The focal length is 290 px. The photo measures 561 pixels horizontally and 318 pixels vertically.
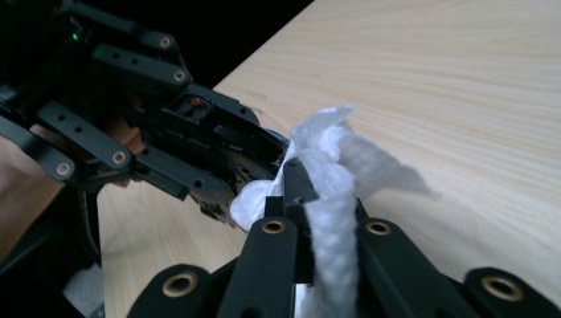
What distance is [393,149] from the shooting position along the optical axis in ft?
0.744

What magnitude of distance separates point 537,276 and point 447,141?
0.099m

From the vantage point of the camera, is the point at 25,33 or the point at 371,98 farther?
the point at 371,98

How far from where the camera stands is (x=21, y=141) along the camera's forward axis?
12.3 cm

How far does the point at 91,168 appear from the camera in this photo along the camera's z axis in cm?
12.6

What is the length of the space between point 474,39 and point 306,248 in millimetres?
289

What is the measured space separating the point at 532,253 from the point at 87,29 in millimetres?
245

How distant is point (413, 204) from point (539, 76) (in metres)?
0.133

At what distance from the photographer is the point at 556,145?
16.8cm

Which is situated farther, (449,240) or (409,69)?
(409,69)

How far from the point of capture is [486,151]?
0.615 ft

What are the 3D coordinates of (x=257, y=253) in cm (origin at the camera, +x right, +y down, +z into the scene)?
(-0.5, 2.0, 6.1)

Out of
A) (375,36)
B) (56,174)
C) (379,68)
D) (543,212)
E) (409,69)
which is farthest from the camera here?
(375,36)

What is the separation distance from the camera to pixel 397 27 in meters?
0.345

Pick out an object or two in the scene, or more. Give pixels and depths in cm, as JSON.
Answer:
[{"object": "toy car", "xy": [218, 142], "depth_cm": 13.4}]

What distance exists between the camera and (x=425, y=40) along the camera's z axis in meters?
0.300

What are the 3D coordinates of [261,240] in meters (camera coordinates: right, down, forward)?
(-0.004, 0.018, 0.065)

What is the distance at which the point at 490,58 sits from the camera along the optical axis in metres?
0.237
